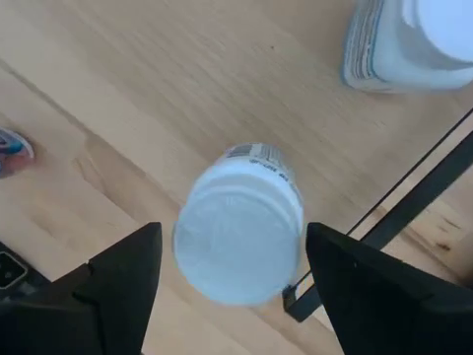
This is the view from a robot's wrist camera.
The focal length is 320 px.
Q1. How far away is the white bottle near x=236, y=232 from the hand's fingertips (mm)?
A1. My estimate: 9 millimeters.

